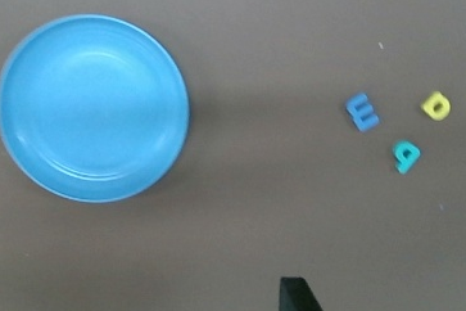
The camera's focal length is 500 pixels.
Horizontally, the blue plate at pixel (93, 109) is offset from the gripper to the left.
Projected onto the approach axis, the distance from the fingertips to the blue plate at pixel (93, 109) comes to 374 mm.
